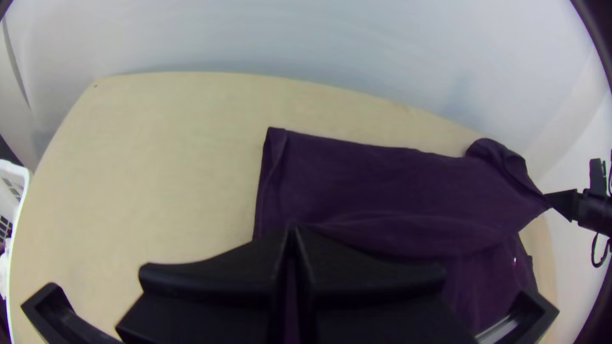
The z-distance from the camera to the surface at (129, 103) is 25 cm.
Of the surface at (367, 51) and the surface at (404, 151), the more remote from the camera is the surface at (367, 51).
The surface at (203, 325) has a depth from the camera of 3 cm.
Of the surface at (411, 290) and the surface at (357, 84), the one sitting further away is the surface at (357, 84).
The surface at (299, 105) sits 29 cm from the camera.
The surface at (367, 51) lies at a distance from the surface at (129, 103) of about 39 cm.
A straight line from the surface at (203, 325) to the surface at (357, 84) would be 42 cm long.
